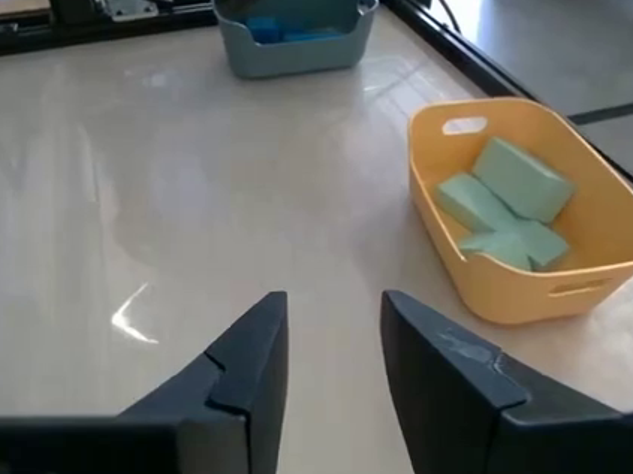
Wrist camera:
What is the distance between the surface at (83, 226) and the yellow-orange bin at (524, 295), measured point to point? Give it in centimetres. Round it. Digits only.
28
What is the distance between the surface at (120, 407) and the surface at (180, 253), measured point to point? Give it in centimetres. Round it. Digits only.
11
What is the distance between the surface at (66, 162) and the surface at (521, 174), measured point to point? Give it in centimetres. Round it. Digits only.
34
What is the distance between the surface at (609, 307) and the surface at (472, 136), measured point to point? Give it in centimetres. Round it. Digits only.
14
For the surface at (472, 136) and the surface at (120, 407), which is farther from the camera?
surface at (472, 136)
